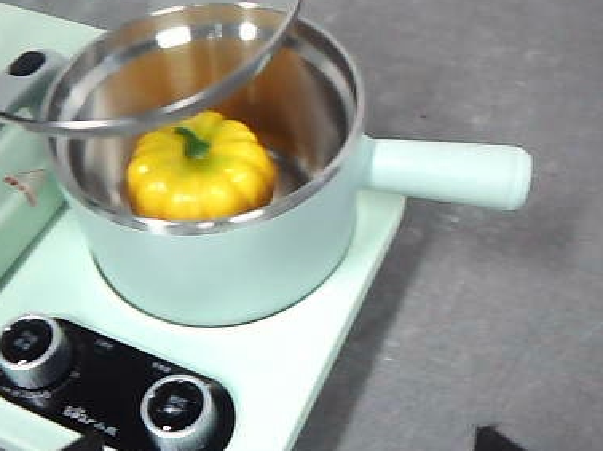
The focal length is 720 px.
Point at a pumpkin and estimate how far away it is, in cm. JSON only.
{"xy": [201, 169], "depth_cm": 37.4}
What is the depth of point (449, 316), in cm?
43.9
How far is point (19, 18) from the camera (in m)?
0.48
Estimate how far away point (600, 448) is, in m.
0.39
